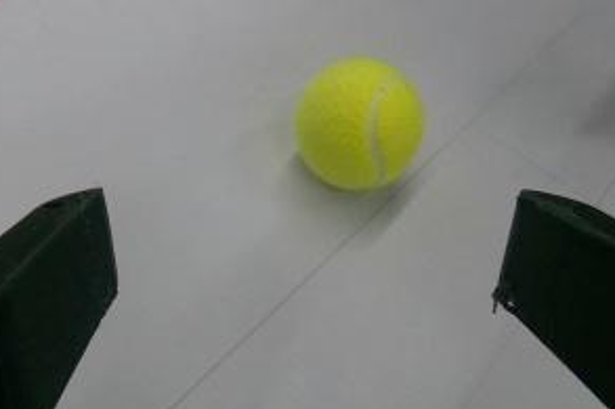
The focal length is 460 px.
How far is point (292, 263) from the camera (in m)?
0.23
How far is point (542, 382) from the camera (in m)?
0.21
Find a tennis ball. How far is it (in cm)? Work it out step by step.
Position in the image: (362, 112)
Edges: (359, 59), (359, 187)
Span in pixels = 187 - 59 = 128 px
True span ≈ 6.1 cm
Depth = focal length × true span / span in pixels = 460 × 6.1 / 128 = 21.9 cm
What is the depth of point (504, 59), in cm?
34.7
